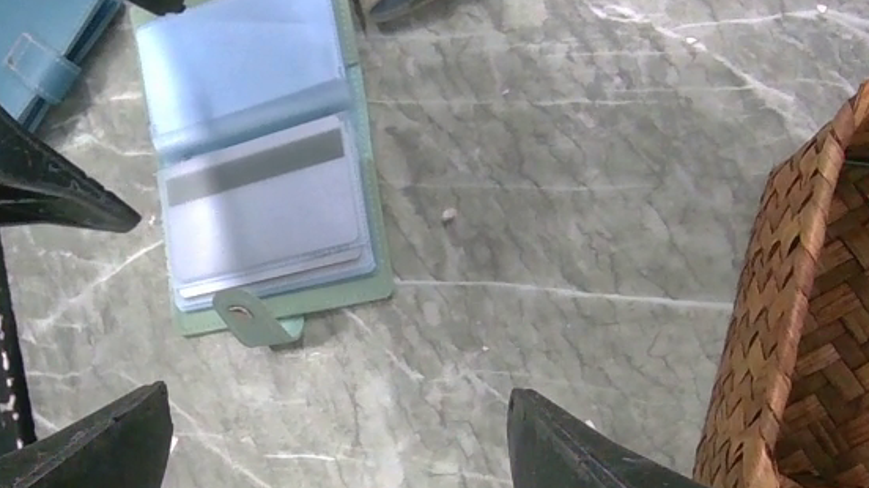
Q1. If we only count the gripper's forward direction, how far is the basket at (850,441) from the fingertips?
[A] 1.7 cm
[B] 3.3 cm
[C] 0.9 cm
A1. B

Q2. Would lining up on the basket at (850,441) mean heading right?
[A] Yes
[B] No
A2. A

